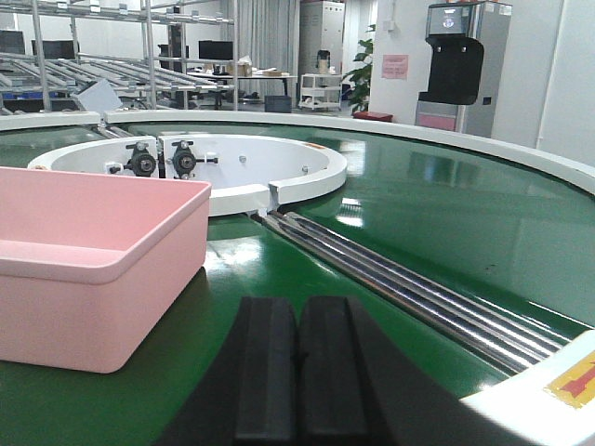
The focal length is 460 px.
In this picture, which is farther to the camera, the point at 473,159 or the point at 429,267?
the point at 473,159

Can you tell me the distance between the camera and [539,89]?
299.2 cm

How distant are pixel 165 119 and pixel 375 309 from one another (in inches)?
52.31

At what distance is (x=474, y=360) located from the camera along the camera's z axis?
40.2cm

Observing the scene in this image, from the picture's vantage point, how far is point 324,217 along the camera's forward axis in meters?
0.74

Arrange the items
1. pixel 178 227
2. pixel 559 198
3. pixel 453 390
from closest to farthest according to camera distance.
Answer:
1. pixel 453 390
2. pixel 178 227
3. pixel 559 198

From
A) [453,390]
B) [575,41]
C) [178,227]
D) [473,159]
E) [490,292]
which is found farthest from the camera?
[575,41]

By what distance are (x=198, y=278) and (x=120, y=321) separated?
164mm

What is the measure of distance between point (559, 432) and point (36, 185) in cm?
59.8

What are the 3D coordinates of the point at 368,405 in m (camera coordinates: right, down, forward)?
(0.012, 0.032, 0.076)

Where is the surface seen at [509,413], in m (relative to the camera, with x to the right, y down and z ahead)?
(0.144, 0.138, 0.309)

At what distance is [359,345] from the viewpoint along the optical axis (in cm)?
9.0

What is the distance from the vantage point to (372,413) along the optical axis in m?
0.07

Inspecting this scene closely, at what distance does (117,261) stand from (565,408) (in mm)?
334

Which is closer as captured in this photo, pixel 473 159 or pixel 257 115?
pixel 473 159

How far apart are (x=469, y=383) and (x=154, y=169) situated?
0.94 m

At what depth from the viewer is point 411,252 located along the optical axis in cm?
62.2

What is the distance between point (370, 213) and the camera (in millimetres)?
776

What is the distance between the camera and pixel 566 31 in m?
2.83

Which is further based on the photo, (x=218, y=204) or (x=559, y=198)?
(x=559, y=198)

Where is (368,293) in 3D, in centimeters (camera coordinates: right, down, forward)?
(8.1, 9.4, 50.9)

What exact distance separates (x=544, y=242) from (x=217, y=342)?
19.96 inches

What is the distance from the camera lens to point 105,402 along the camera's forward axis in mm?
337
